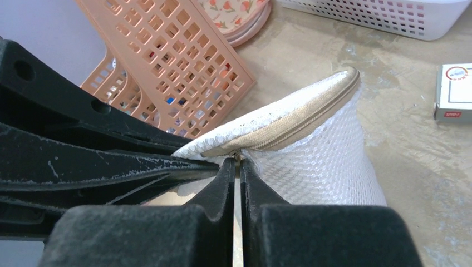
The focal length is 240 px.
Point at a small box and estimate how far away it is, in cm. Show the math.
Location: (453, 105)
Edges: (453, 64), (453, 122)
Apparent size = 122 - 64 = 58 px
Actual size: about 6.1 cm
Depth = focal length * actual size / apparent size = 240 * 6.1 / 58 = 25.2 cm
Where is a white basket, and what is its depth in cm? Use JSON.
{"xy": [418, 19], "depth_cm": 27.0}
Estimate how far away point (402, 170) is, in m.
0.267
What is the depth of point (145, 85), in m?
0.306
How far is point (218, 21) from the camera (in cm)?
49.4
